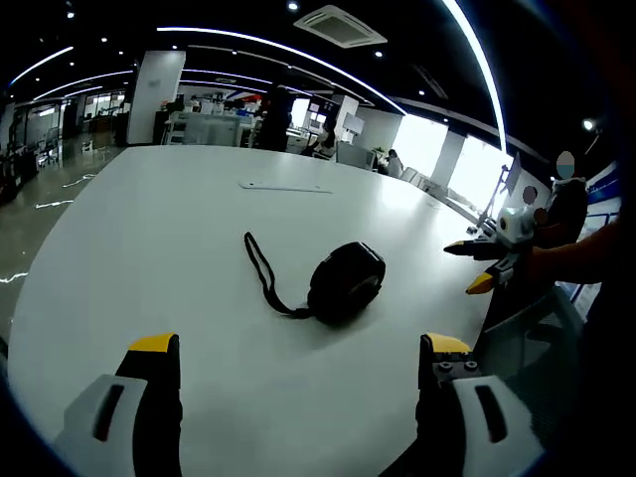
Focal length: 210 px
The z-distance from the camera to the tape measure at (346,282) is 201 mm.
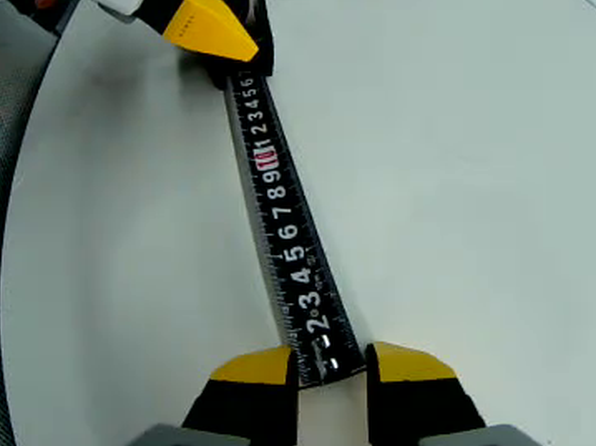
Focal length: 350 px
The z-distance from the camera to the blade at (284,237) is 140 mm.
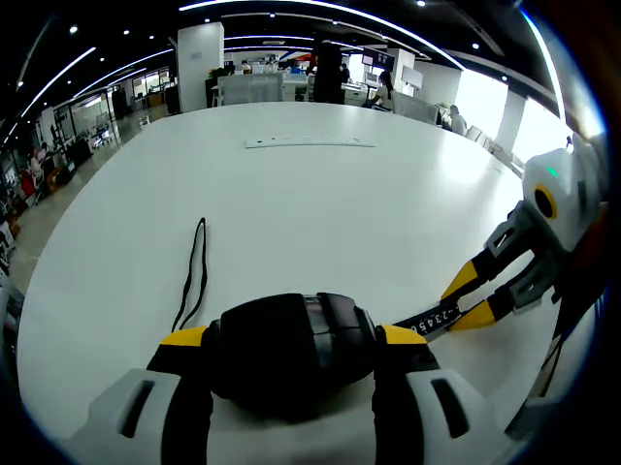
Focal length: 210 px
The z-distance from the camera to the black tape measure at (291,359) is 65 mm.
